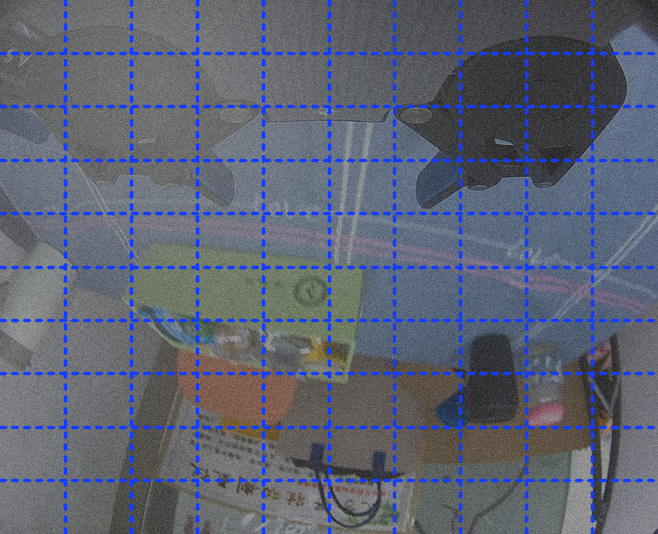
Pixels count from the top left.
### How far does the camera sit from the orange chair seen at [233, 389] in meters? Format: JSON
{"value_m": 0.783}

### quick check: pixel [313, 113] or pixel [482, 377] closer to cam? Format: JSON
{"value": "pixel [313, 113]"}

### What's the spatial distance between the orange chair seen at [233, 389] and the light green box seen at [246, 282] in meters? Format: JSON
{"value_m": 0.569}

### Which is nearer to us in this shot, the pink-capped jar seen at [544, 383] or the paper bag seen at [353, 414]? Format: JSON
{"value": "pink-capped jar"}

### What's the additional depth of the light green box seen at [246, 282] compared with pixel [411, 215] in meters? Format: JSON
{"value_m": 0.066}

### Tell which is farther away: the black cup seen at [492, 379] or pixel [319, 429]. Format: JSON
{"value": "pixel [319, 429]"}

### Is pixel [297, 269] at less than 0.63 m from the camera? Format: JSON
{"value": true}

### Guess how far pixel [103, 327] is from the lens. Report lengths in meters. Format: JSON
{"value_m": 0.794}

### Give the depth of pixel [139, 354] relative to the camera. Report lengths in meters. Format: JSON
{"value_m": 1.017}

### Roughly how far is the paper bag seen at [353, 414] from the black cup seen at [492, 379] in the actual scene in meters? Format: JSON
{"value_m": 0.554}

